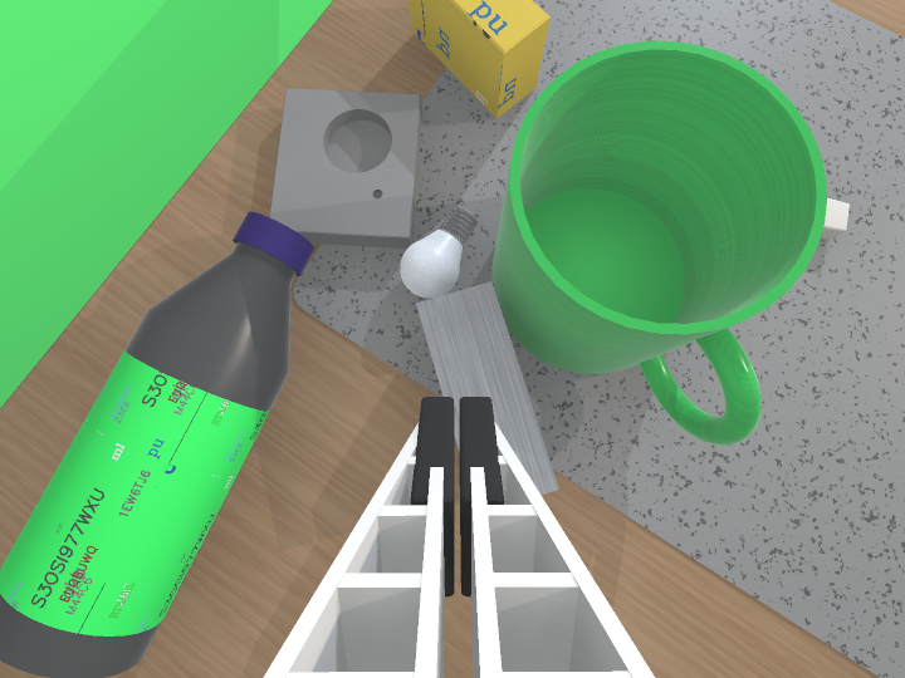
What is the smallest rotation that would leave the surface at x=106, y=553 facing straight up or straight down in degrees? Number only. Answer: 25
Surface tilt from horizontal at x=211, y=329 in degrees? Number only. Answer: 29
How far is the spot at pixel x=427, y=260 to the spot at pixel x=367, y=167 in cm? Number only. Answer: 6.5
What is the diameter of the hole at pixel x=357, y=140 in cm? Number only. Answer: 3.2
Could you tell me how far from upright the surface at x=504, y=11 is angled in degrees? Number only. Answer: 90
